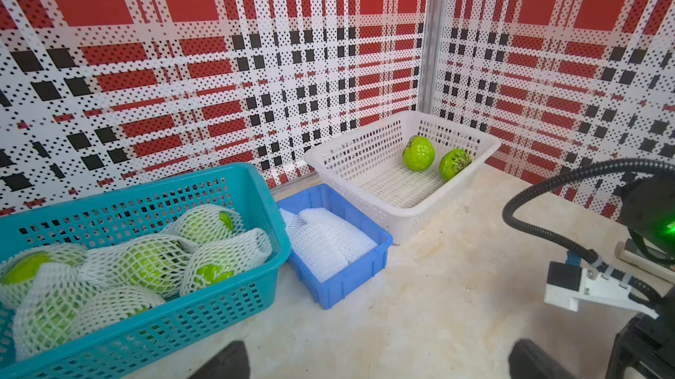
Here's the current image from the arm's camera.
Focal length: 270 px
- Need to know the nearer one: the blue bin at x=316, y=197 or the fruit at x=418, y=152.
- the blue bin
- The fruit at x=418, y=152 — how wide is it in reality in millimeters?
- about 69 mm
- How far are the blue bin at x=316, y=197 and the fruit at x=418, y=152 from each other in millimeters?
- about 253 mm
